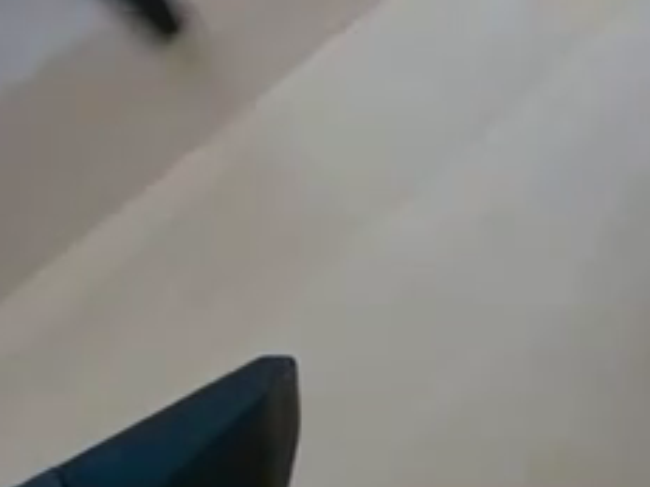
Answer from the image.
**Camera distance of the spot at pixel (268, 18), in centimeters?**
around 25.3 centimeters

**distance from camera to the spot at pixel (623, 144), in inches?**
around 8.7 inches

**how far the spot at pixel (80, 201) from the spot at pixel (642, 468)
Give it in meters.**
around 0.152 meters

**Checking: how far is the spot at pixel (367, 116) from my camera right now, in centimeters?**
around 23.7 centimeters

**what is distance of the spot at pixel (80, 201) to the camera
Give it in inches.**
around 9.6 inches

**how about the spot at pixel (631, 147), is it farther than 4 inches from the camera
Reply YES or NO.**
YES

